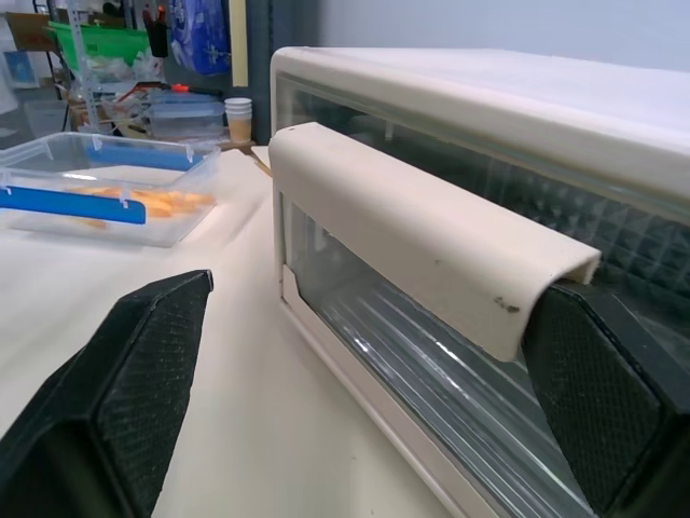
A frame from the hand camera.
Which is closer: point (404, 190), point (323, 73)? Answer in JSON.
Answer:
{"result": "point (404, 190)"}
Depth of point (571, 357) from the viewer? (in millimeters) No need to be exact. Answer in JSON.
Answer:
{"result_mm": 74}
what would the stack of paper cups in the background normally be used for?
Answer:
They're normally used for serving drinks.
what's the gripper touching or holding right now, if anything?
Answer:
The right finger is at the end of the white handle, tucked in behind it, but the jaws aren't closed on anything.
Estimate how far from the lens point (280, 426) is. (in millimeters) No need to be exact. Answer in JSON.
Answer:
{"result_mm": 243}
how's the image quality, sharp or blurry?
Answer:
a bit soft, but clear enough
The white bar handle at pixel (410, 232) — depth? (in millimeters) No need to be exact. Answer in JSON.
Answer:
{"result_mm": 112}
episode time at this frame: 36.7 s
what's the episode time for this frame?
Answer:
36.7 s
